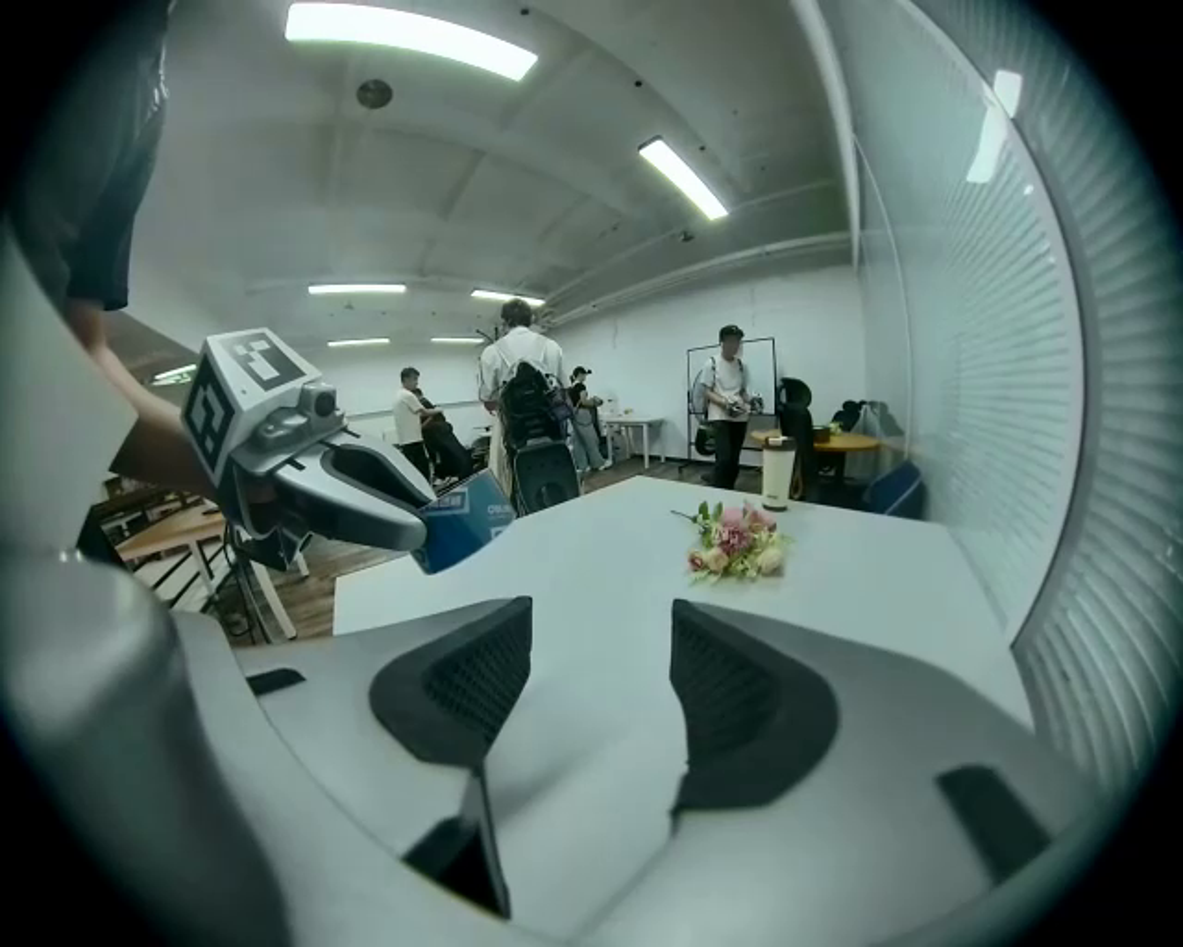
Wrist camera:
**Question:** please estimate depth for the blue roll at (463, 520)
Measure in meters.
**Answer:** approx. 0.173 m

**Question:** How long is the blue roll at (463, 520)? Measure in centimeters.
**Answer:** approx. 7.2 cm

